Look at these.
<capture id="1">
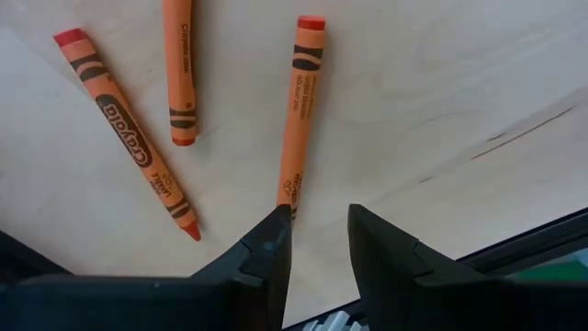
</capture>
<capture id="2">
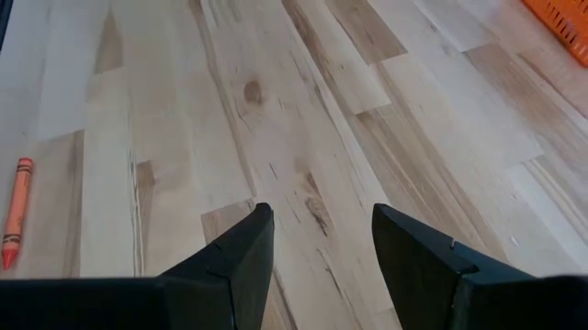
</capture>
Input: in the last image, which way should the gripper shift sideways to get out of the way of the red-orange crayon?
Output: right
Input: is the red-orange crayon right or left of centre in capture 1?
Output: left
